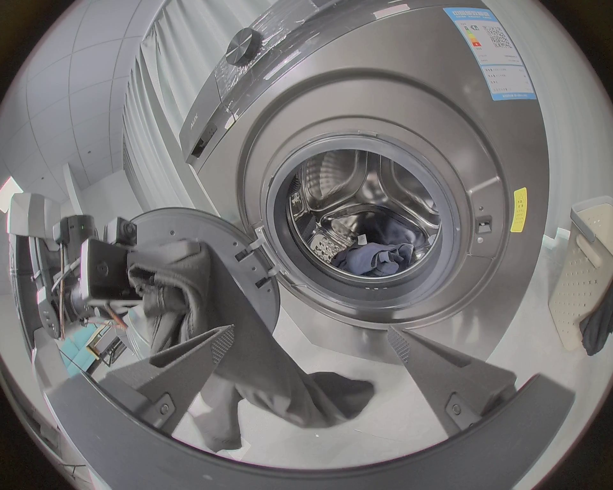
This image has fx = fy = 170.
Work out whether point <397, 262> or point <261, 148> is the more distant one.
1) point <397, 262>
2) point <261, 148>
1
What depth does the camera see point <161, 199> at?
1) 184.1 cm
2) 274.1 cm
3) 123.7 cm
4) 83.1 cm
3
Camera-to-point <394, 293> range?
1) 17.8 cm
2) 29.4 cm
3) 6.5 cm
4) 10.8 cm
2
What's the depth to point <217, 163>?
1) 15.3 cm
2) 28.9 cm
2
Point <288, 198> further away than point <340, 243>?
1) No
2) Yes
1
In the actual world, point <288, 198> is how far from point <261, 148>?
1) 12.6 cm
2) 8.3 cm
1
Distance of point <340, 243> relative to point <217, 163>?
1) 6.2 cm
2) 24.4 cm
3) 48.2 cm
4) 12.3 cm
3
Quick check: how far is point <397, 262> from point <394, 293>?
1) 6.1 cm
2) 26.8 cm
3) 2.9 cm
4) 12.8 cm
4
